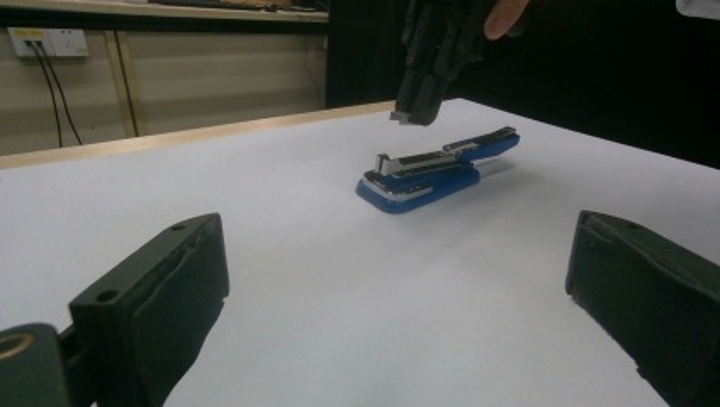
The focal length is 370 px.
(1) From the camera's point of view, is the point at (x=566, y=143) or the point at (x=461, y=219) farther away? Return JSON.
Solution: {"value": "point at (x=566, y=143)"}
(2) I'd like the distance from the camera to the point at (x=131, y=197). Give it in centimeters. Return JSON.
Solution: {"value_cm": 30.2}
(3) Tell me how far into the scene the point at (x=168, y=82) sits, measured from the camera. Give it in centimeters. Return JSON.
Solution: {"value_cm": 142.3}
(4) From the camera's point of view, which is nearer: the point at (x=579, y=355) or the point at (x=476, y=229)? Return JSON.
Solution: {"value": "point at (x=579, y=355)"}
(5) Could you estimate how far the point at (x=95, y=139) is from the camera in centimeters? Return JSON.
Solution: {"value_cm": 135.4}
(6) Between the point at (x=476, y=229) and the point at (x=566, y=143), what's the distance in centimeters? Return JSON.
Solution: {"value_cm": 33.5}
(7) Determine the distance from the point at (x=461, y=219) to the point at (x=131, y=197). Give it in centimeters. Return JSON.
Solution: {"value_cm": 27.6}
